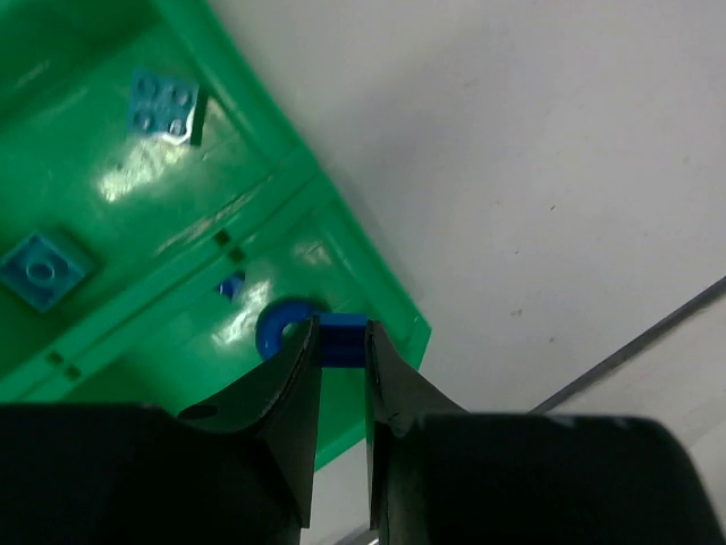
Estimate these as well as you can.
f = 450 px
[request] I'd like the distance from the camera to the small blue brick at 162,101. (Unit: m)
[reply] 0.22 m
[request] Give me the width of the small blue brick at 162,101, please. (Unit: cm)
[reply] 3 cm
